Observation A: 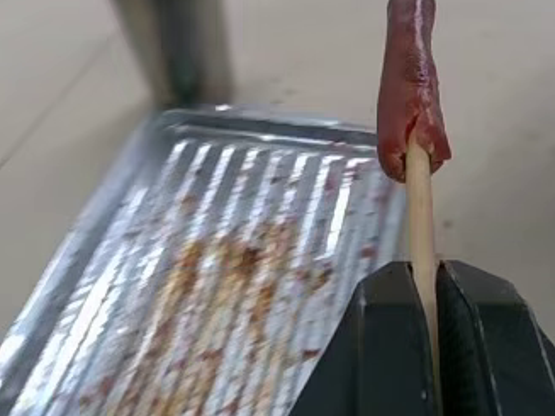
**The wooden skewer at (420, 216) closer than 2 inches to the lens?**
No

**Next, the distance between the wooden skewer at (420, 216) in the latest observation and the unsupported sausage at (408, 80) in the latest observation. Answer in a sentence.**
As the crow flies, the wooden skewer at (420, 216) in the latest observation to the unsupported sausage at (408, 80) in the latest observation is 1.5 inches.

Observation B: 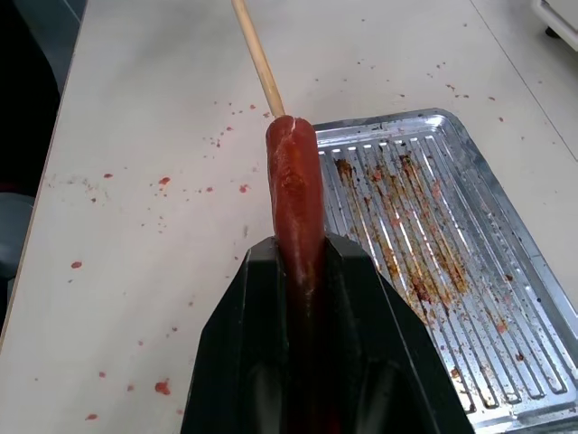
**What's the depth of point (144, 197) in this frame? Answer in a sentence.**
From where the picture was taken, point (144, 197) is about 10.2 inches away.

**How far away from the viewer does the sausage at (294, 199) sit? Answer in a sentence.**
The scene depth at the sausage at (294, 199) is 3.6 inches.

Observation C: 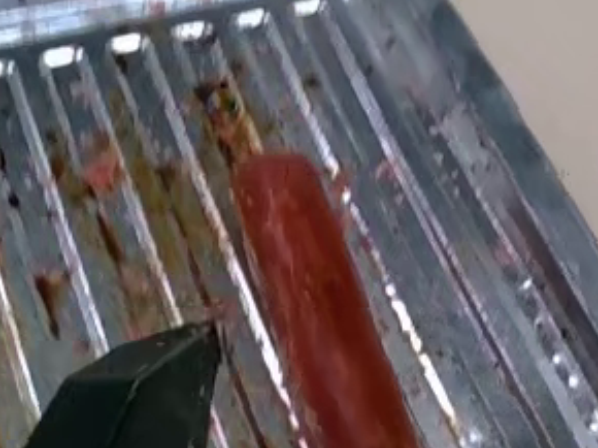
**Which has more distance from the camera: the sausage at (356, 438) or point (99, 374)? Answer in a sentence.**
Of point (99, 374) and the sausage at (356, 438), the more remote from the camera is the sausage at (356, 438).

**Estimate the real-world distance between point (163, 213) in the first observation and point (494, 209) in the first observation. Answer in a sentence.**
The straight-line distance between point (163, 213) in the first observation and point (494, 209) in the first observation is 5.8 inches.

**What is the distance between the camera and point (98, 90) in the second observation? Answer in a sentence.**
The scene depth at point (98, 90) in the second observation is 12.3 inches.

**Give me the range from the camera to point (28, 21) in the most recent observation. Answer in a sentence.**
Seen from the camera, point (28, 21) in the most recent observation lies at a depth of 6.7 inches.

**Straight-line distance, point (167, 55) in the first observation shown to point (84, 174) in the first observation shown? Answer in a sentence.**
Measured point to point, point (167, 55) in the first observation shown and point (84, 174) in the first observation shown are 2.9 inches apart.

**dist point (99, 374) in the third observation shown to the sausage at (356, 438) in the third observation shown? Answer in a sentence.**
As the crow flies, point (99, 374) in the third observation shown to the sausage at (356, 438) in the third observation shown is 2.4 inches.

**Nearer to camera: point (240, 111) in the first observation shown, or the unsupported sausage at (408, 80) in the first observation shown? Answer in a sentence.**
Of the two, point (240, 111) in the first observation shown and the unsupported sausage at (408, 80) in the first observation shown, the one nearest the camera is the unsupported sausage at (408, 80) in the first observation shown.

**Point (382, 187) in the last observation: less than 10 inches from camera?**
Yes

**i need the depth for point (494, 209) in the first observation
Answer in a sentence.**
The estimated depth of point (494, 209) in the first observation from the camera is 11.3 inches.

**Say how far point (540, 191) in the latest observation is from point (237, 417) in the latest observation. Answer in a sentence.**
Point (540, 191) in the latest observation and point (237, 417) in the latest observation are 2.9 inches apart.

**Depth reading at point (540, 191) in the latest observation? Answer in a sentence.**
Point (540, 191) in the latest observation is at a depth of 6.2 inches.

